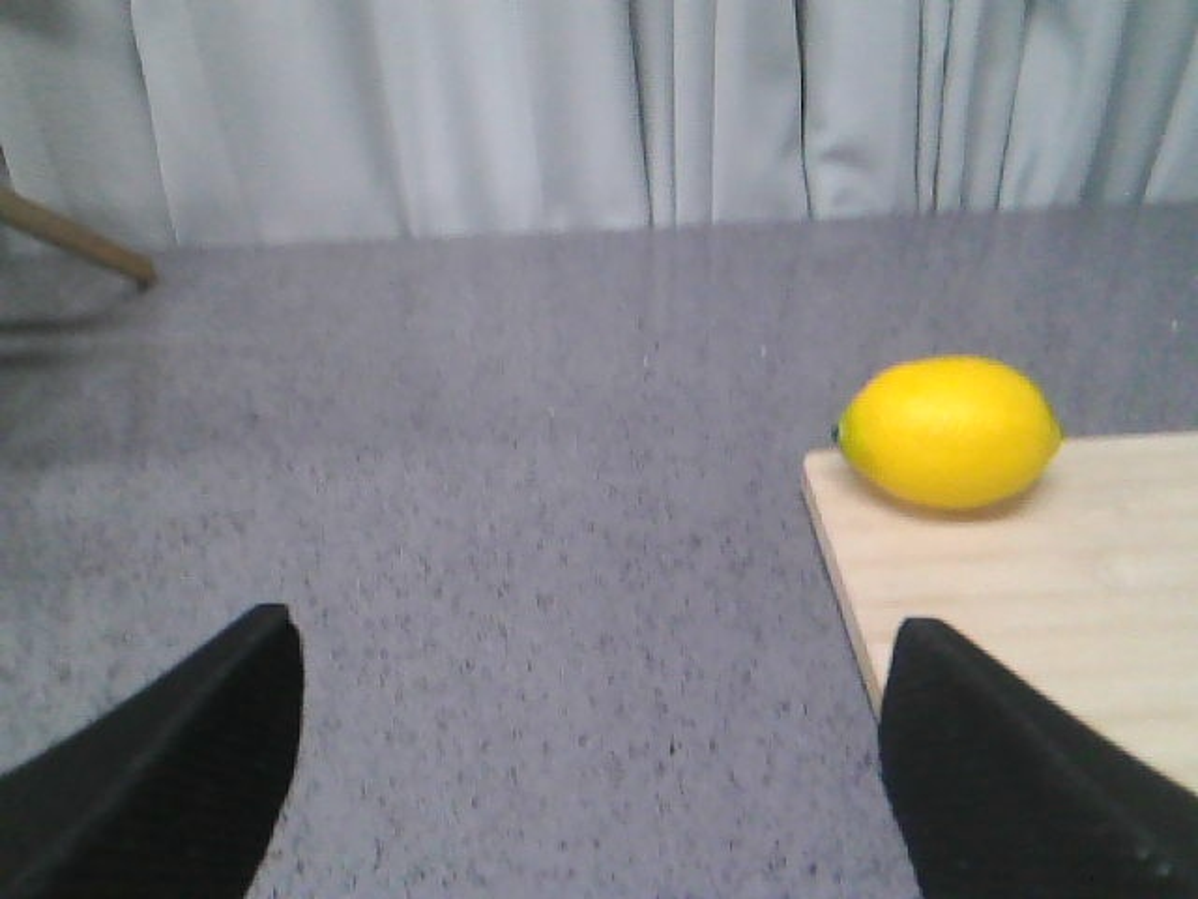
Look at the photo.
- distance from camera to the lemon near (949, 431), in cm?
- 36.9 cm.
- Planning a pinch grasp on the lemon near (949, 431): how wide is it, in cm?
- 6.3 cm.
